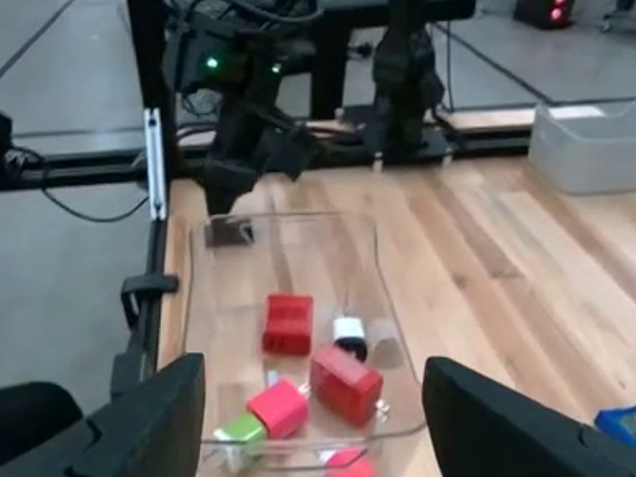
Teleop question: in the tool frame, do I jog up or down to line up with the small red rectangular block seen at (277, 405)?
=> Go down.
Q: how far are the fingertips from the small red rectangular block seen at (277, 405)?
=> I estimate 31.6 cm.
